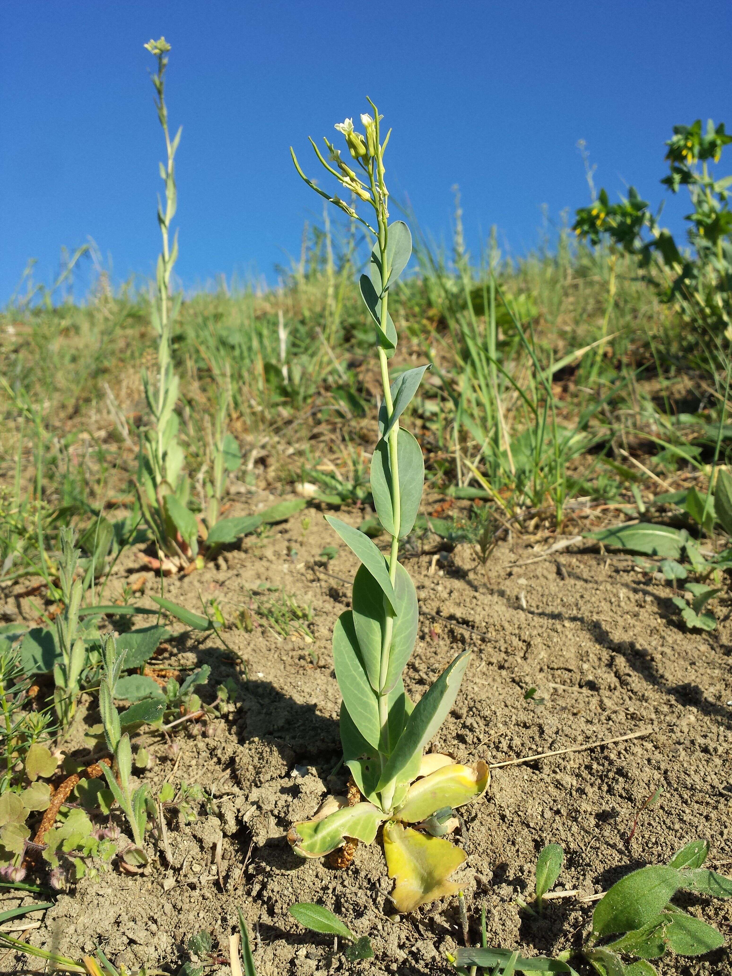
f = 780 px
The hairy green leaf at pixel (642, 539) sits forty-four centimetres from the camera.
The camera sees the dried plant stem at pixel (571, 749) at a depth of thirty centimetres.
